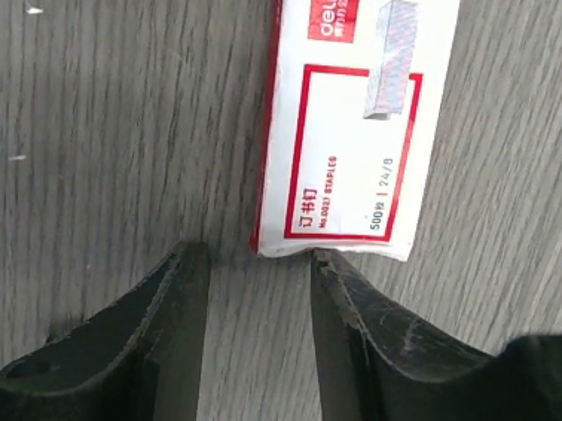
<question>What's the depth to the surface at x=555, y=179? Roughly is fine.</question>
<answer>16 centimetres.</answer>
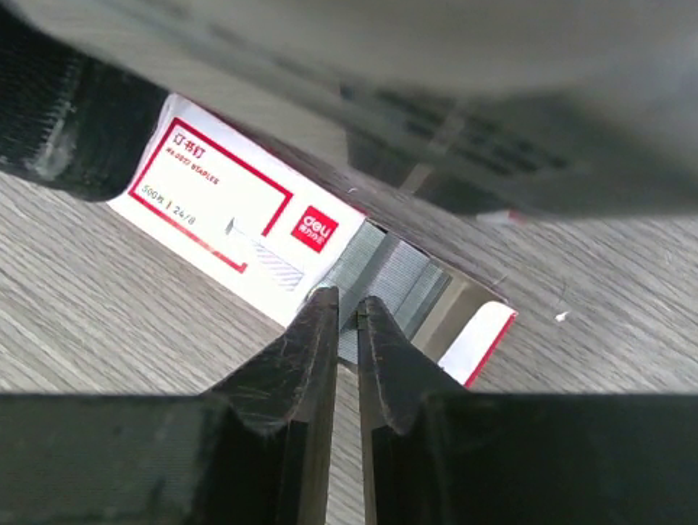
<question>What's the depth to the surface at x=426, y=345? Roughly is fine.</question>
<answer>16 centimetres.</answer>
